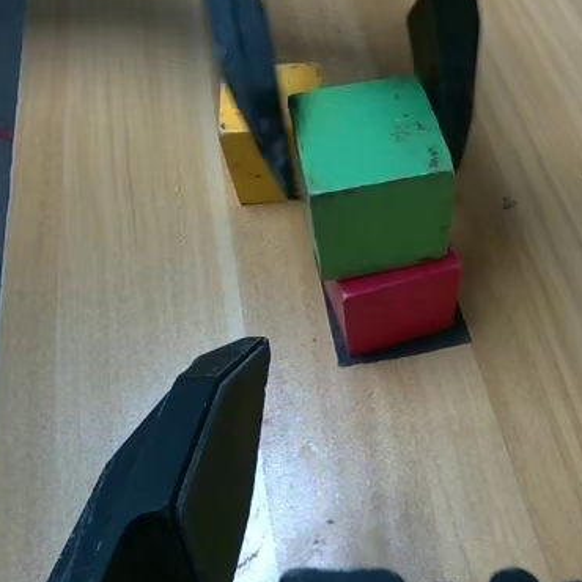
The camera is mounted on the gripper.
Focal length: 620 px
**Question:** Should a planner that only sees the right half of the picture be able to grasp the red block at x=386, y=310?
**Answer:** yes

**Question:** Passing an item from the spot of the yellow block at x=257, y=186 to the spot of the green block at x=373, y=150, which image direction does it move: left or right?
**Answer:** right

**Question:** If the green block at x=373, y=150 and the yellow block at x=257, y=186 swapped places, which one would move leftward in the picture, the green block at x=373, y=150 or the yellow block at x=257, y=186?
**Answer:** the green block

